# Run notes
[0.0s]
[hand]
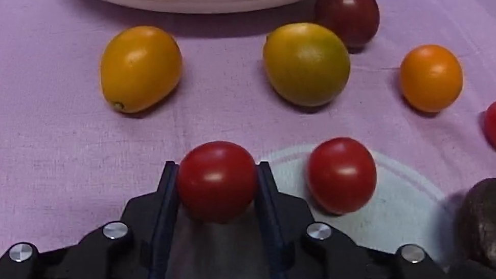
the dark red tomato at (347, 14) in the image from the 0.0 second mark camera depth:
157 mm
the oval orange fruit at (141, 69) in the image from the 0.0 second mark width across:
39 mm
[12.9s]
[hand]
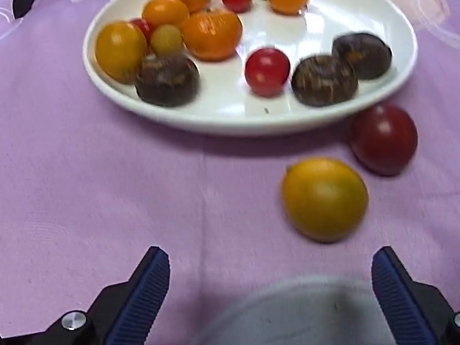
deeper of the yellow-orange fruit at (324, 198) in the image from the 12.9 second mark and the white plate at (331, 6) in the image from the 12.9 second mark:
the white plate
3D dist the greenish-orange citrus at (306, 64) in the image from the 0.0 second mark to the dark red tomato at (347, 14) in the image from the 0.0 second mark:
53 mm
